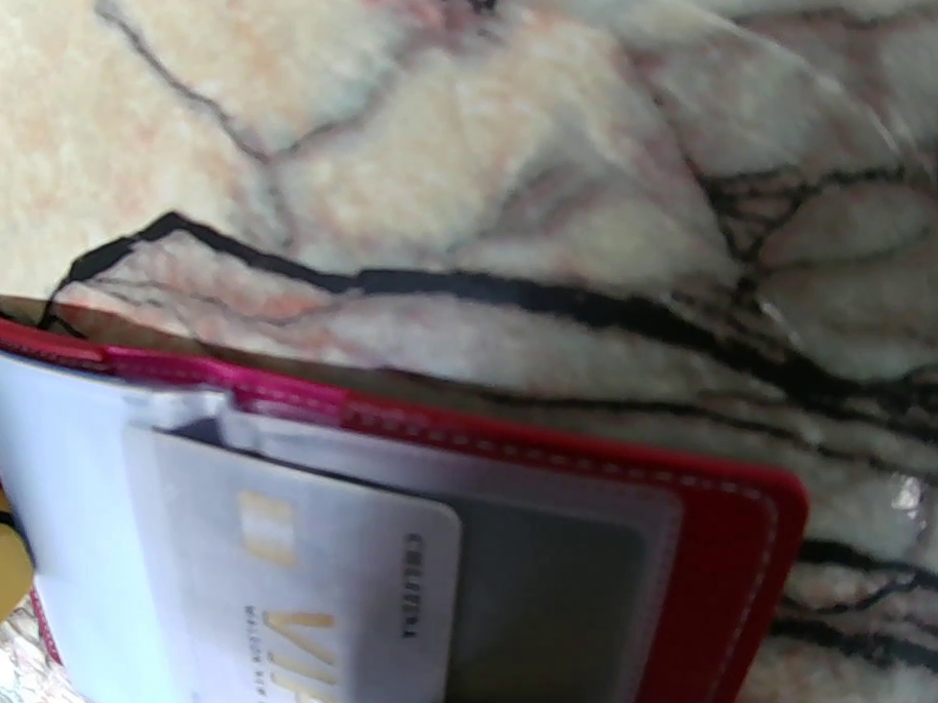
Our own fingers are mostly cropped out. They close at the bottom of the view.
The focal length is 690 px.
[request] How far are the gripper fingertips from the silver card at pixel (317, 569)?
[reply] around 2.0 cm
